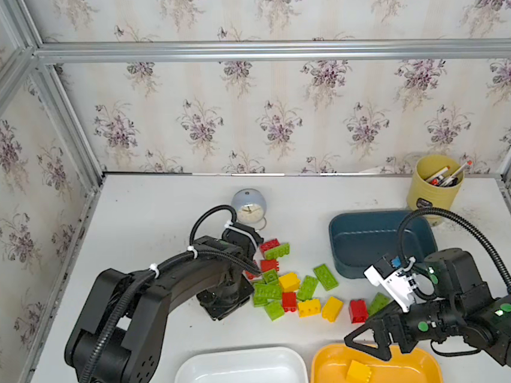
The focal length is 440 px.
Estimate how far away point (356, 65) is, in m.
1.074
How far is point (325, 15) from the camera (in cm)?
98.3
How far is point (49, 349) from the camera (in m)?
0.924
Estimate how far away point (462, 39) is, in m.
1.006
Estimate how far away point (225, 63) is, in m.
1.062
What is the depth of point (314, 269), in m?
1.032
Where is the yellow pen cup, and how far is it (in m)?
(436, 179), 1.098 m
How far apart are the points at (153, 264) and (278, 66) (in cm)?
69.3
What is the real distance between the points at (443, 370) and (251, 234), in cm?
47.7
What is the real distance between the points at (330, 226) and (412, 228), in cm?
21.4
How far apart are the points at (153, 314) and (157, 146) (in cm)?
80.9
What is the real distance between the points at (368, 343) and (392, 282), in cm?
27.1
